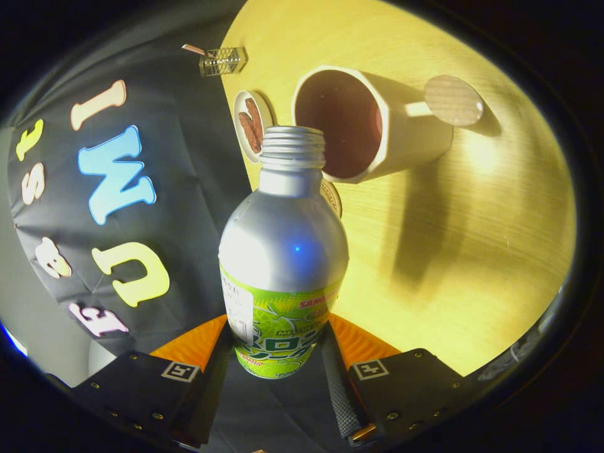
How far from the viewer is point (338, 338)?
0.347 ft

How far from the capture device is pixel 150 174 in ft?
1.876

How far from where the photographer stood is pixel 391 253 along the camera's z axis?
250mm

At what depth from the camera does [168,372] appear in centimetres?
5.2

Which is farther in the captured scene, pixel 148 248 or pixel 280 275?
pixel 148 248

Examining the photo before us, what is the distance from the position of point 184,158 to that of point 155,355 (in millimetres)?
732

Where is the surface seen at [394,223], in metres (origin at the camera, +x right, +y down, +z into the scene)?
(0.112, -0.005, 0.232)

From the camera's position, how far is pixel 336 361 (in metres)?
0.082

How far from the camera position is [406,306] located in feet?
0.808

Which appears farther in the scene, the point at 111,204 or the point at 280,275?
the point at 111,204

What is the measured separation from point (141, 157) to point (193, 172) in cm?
22.5

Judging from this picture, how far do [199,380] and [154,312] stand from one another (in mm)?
916

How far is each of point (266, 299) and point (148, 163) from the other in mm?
775

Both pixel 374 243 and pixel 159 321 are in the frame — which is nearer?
pixel 374 243

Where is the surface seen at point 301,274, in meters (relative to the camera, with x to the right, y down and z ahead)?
(0.000, 0.021, 0.078)

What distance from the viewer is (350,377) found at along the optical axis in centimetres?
6.7

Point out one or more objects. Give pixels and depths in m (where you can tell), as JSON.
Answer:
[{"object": "small white dish", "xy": [250, 124], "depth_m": 0.437}, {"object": "silver bottle", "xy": [283, 251], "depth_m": 0.076}, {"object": "small clear box", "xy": [224, 61]}, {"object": "round coaster", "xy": [335, 196]}, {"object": "round disc", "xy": [453, 99]}, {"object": "white cup", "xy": [371, 123]}]

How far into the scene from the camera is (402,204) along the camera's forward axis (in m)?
0.210
